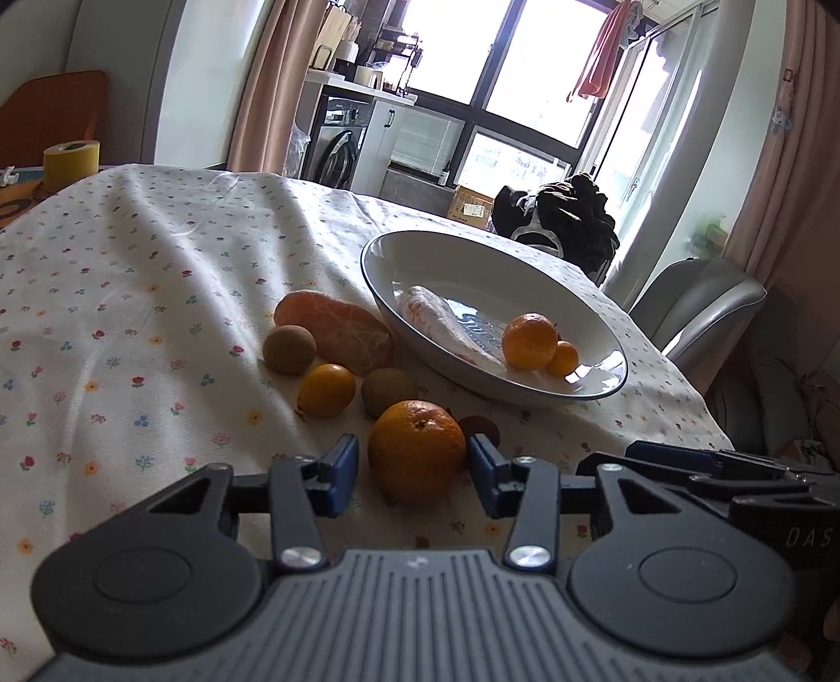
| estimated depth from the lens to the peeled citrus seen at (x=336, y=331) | 214 millimeters |
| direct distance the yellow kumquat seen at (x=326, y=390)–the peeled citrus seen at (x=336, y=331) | 50 millimeters |
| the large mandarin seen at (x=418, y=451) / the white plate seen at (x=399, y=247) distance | 202 millimeters |
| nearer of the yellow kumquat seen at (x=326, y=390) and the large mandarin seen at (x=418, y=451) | the large mandarin |
